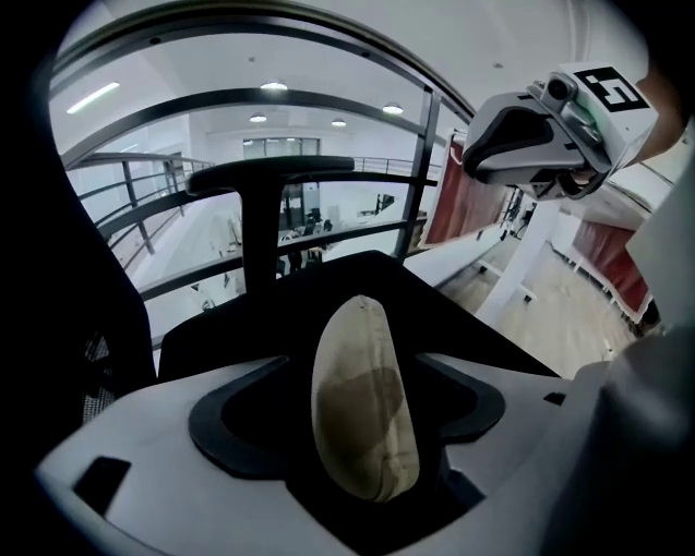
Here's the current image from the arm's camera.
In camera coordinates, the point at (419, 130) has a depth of 42 centimeters.
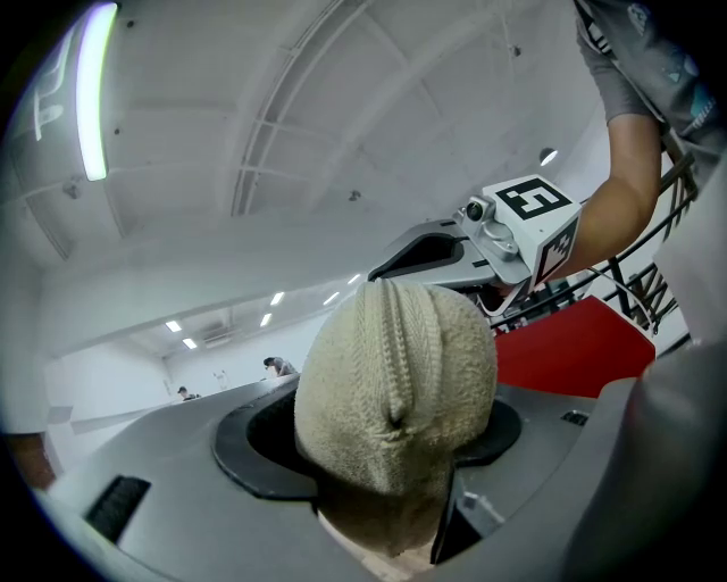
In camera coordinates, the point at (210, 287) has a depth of 160 centimeters.
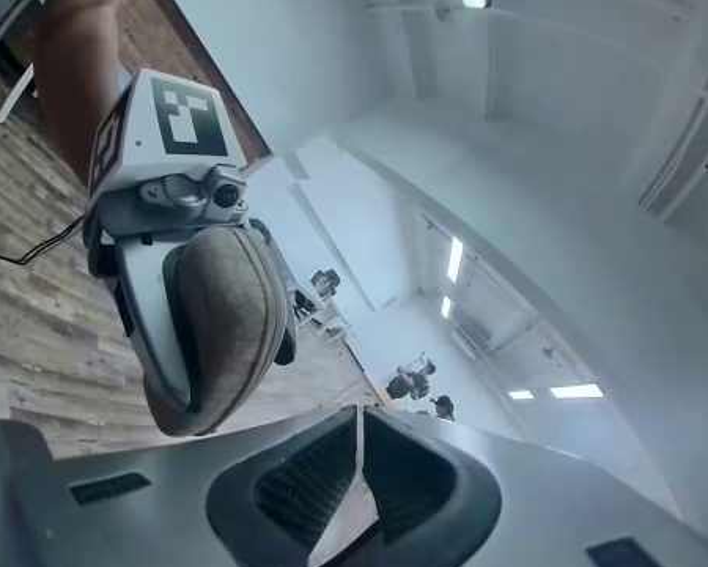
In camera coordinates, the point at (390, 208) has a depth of 408 centimeters.
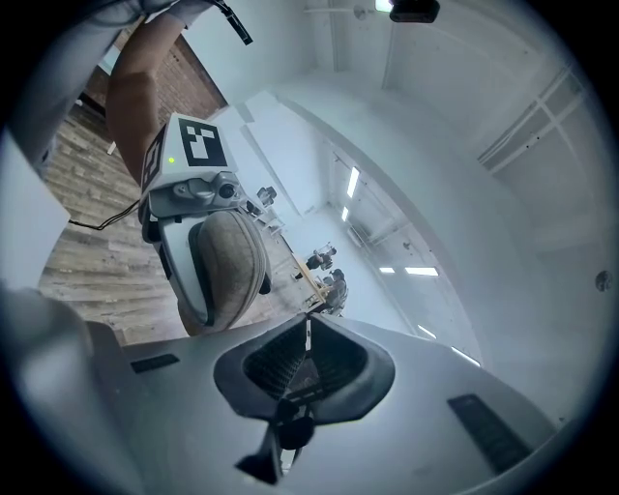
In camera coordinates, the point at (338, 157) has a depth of 370 centimeters.
